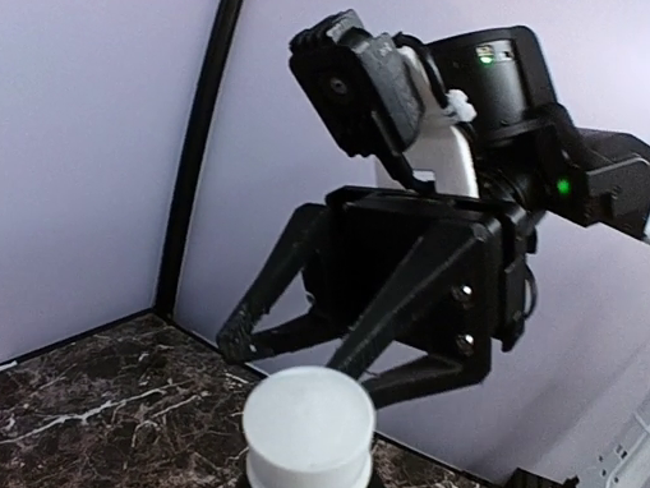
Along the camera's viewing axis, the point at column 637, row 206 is 21.3 centimeters out.
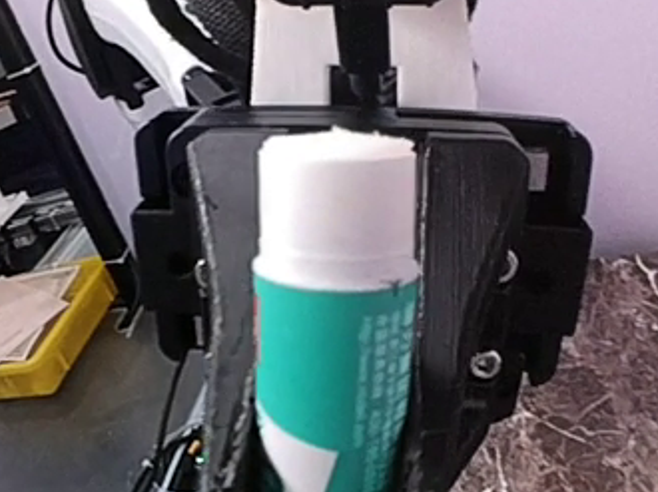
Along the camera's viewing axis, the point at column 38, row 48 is 74.9 centimeters out.
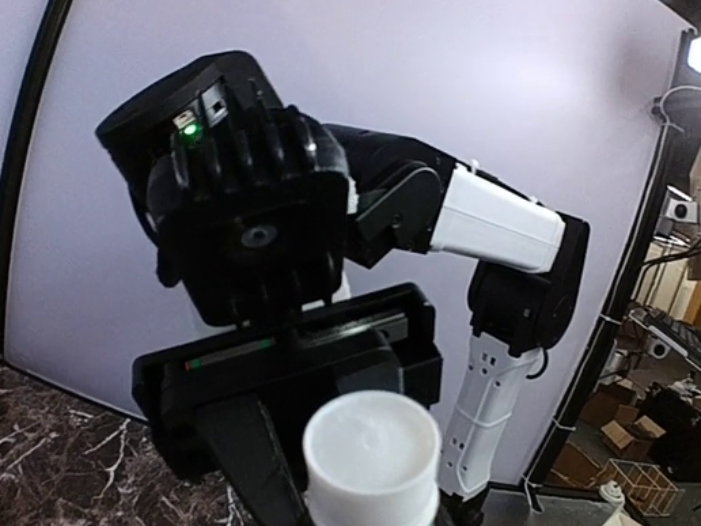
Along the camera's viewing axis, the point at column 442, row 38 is 61.8 centimeters out.
